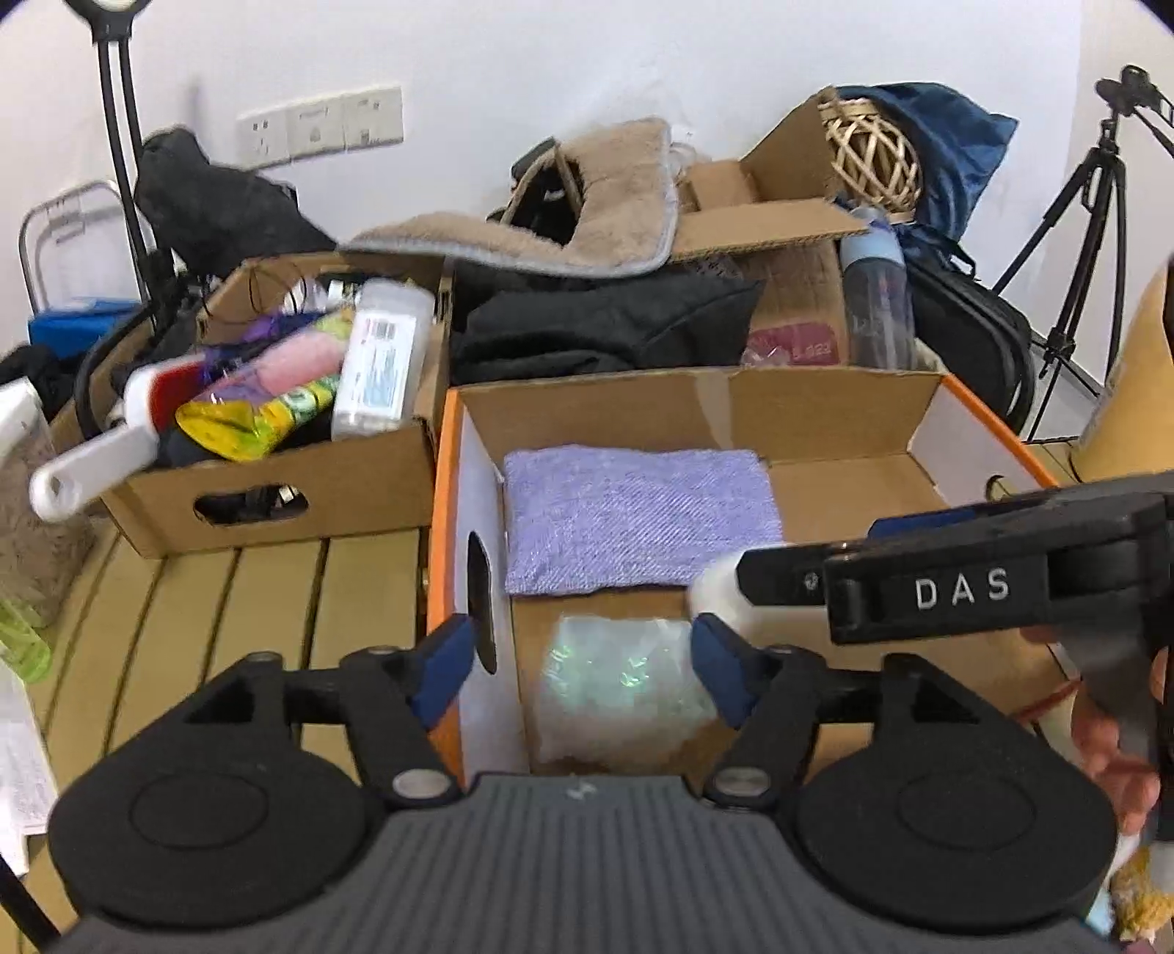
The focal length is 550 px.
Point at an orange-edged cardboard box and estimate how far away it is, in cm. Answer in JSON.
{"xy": [969, 419], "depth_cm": 28.9}
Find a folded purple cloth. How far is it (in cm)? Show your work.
Position in the image: (639, 525)
Edge pixels: (506, 522), (779, 515)
Size in pixels = √((779 - 506)² + (522 - 515)²) = 273 px
True size ≈ 13.5 cm
Depth = focal length · true size / size in pixels = 550 · 13.5 / 273 = 27.2 cm
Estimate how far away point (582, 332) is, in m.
0.332
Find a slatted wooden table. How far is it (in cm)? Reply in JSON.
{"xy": [243, 624], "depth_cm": 23.6}
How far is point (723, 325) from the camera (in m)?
0.337
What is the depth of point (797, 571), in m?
0.157
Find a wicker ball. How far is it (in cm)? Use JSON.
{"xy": [877, 155], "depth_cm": 57.8}
